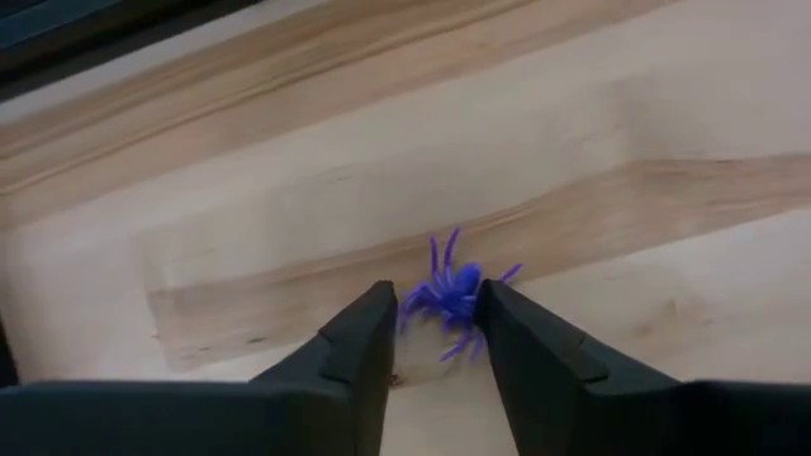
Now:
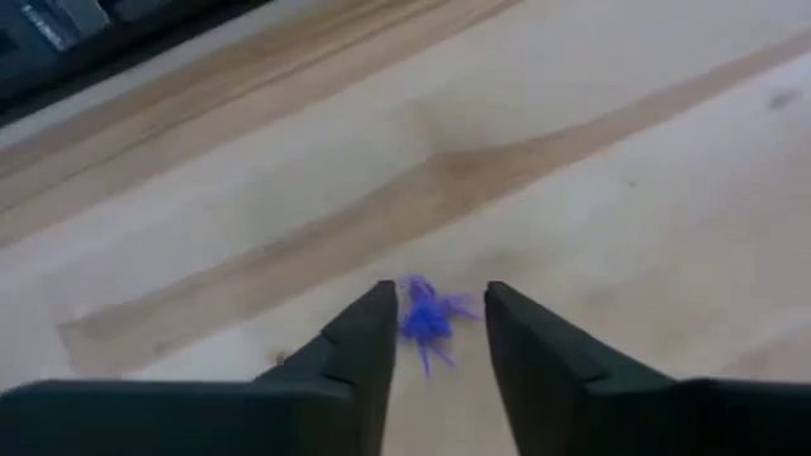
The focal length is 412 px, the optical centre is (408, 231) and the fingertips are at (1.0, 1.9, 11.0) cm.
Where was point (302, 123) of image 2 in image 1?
[461, 92]
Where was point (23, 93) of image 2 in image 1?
[151, 16]
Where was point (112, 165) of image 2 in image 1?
[231, 114]
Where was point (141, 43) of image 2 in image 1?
out of view
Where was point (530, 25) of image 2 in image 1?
out of view
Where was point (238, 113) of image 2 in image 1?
[386, 69]
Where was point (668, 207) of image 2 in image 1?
out of view
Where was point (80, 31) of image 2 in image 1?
out of view
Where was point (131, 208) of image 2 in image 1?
[244, 169]
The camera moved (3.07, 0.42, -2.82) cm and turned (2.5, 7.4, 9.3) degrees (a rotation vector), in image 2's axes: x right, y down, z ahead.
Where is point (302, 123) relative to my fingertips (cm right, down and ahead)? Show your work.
Same point in image 1: (461, 92)
Lens distortion: small
With the camera's turn undone = (461, 92) rotated by (-2.5, -7.4, -9.3) degrees = (386, 110)
Parallax in x = 386 − 302 = 84 px
Pixels from centre = 386 − 408 = -22 px
Depth = (focal length × move right − pixels from centre × move ahead) ÷ parallax = (412 × 3.07 − (-22) × (-2.82)) ÷ 84 = (1264.84 − 62.04) ÷ 84 = 1202.8 ÷ 84 = 14.3 cm
Right of the camera = (x − centre x) × depth ÷ focal length = (302 − 408) × 14.3 ÷ 412 = -3.7 cm
Down from the camera = (y − centre y) × depth ÷ focal length = (123 − 231) × 14.3 ÷ 412 = -3.7 cm
From the fingertips = (right, down, depth) − fingertips = (-3.7, -3.7, 14.3) − (1.0, 1.9, 11.0) = (-4.7, -5.6, 3.3) cm
If I closed now, would that point be between the fingertips? no
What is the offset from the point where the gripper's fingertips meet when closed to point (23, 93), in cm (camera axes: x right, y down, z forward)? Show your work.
Same point in image 1: (151, 16)
Lens distortion: small
With the camera's turn undone = (151, 16) rotated by (-2.5, -7.4, -9.3) degrees = (43, 70)
Parallax in y = 70 − 93 = -23 px
Pixels from centre = 70 − 231 = -161 px
Depth = (focal length × move down − pixels from centre × move ahead) ÷ parallax = (412 × 0.42 − (-161) × (-2.82)) ÷ (-23) = (173.04 − 454.02) ÷ (-23) = -280.98 ÷ (-23) = 12.2 cm
Right of the camera = (x − centre x) × depth ÷ focal length = (23 − 408) × 12.2 ÷ 412 = -11.4 cm
Down from the camera = (y − centre y) × depth ÷ focal length = (93 − 231) × 12.2 ÷ 412 = -4.1 cm
From the fingertips = (right, down, depth) − fingertips = (-11.4, -4.1, 12.2) − (1.0, 1.9, 11.0) = (-12.4, -6.0, 1.2) cm
If I closed now, would that point be between the fingertips? no
